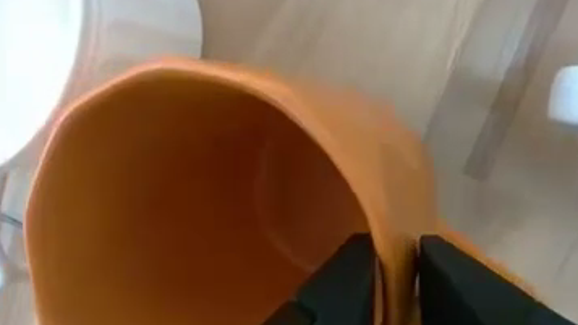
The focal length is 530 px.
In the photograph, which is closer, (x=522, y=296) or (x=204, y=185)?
(x=522, y=296)

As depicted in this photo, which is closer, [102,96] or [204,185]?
[102,96]

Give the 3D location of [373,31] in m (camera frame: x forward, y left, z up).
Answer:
(0.192, -0.031, 0.049)

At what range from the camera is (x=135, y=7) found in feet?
0.476

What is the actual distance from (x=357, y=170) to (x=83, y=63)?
0.069 metres

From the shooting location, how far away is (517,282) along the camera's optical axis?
23.7 centimetres

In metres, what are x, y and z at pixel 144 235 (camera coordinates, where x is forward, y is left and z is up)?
(0.151, 0.040, -0.020)

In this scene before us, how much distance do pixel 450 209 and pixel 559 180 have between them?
0.051 metres

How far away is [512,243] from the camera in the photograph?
0.237m

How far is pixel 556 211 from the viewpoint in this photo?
23.1 centimetres

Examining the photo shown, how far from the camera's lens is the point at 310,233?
0.179m

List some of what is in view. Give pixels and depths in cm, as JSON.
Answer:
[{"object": "orange cup", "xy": [198, 225], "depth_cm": 16.7}]

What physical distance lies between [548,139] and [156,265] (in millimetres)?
176

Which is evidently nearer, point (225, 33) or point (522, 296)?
point (522, 296)

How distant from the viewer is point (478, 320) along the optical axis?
6.7 cm

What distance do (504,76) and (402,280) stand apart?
163mm

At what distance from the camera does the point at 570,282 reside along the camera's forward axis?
234 mm

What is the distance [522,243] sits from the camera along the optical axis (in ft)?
0.775
